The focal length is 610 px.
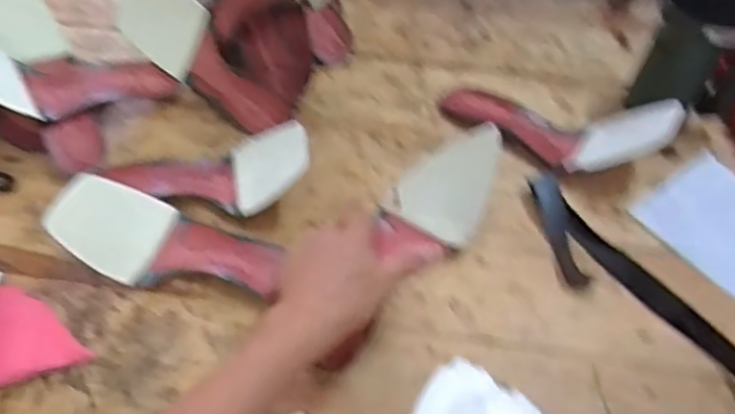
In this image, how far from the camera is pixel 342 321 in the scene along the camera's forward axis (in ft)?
1.331

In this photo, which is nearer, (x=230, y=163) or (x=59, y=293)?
(x=59, y=293)

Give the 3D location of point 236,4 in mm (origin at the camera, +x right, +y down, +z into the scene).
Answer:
(-145, -223, 671)

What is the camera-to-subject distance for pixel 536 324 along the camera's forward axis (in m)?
0.536

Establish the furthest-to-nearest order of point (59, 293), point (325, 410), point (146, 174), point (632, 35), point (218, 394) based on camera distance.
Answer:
point (632, 35), point (146, 174), point (59, 293), point (325, 410), point (218, 394)

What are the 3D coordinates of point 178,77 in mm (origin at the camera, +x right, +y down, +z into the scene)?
(-224, -153, 715)

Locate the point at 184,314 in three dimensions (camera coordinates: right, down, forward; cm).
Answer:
(-16.2, 9.5, 52.6)

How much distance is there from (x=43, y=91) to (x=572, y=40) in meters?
0.627

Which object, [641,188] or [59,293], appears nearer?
[59,293]

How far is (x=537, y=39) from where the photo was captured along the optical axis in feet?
2.606

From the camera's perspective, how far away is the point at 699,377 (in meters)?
0.510

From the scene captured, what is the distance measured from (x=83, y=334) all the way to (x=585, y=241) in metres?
0.465

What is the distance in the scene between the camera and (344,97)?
0.718 metres

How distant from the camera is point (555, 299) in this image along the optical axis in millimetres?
550

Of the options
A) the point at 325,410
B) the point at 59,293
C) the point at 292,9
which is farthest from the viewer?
the point at 292,9

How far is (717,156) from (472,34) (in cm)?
32.3

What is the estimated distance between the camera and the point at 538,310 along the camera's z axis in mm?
543

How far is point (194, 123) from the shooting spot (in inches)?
26.11

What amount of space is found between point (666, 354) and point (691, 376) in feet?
0.078

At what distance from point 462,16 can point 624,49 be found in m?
0.209

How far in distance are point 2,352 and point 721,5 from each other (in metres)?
0.721

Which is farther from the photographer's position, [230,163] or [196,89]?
[196,89]

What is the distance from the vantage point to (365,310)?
1.421 feet
